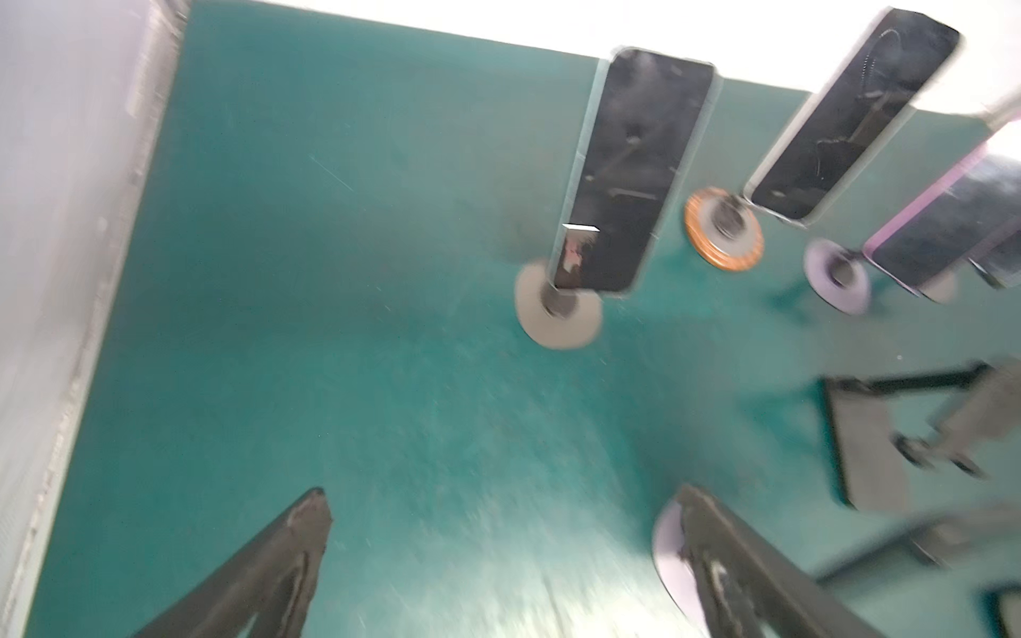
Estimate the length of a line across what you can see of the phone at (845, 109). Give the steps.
Actual span ≈ 6.8 cm
Endpoints: (822, 89), (884, 143)
Span in pixels = √((884 − 822)² + (143 − 89)²) = 82 px
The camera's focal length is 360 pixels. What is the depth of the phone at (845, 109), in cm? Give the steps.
Distance = focal length × actual span ÷ span in pixels = 360 × 6.8 ÷ 82 = 29.9 cm
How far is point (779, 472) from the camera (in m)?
0.325
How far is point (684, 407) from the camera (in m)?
0.327
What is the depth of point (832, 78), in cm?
27.3
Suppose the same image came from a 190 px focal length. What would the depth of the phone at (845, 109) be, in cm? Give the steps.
Distance = focal length × actual span ÷ span in pixels = 190 × 6.8 ÷ 82 = 15.8 cm
